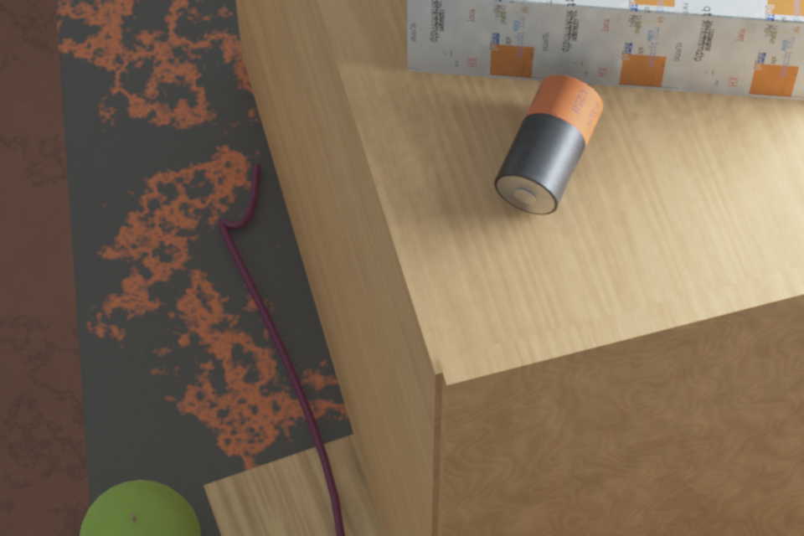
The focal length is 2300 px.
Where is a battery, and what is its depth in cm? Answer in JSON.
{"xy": [548, 145], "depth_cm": 109.5}
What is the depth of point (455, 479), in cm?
117.6
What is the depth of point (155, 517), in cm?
147.4
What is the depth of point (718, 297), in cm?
109.2
